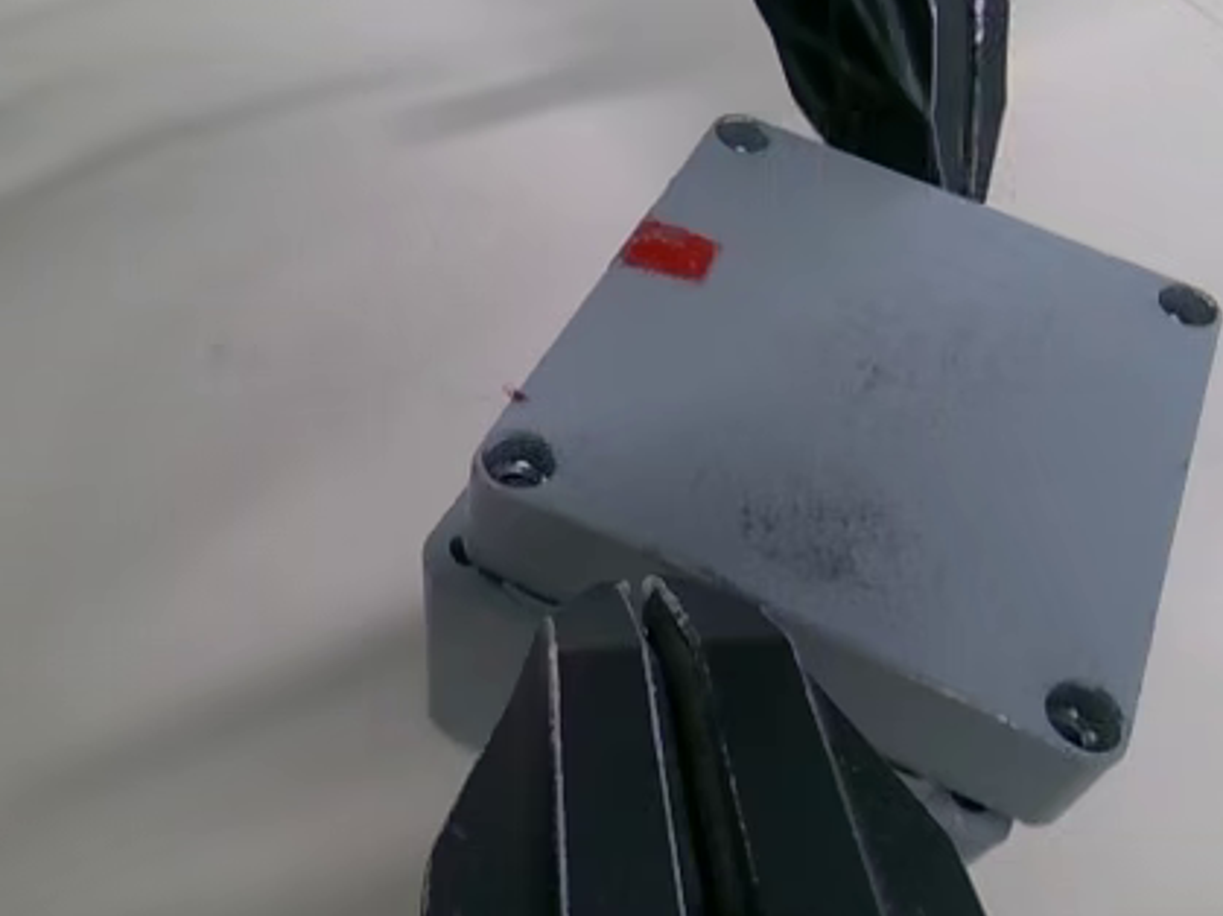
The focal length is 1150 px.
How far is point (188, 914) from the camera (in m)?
0.145
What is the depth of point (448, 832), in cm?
6.8
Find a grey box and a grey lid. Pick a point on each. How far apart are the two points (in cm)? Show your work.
Grey box: at (485, 625), depth ≈ 11.8 cm
Grey lid: at (871, 436), depth ≈ 11.5 cm
Difference across the image ≈ 4.3 cm
Depth difference = 11.8 - 11.5 = 0.3 cm
Total distance = sqrt(difference across the image^2 + depth difference^2) = sqrt(4.3^2 + 0.3^2) = 4.3 cm
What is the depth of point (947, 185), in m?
0.154
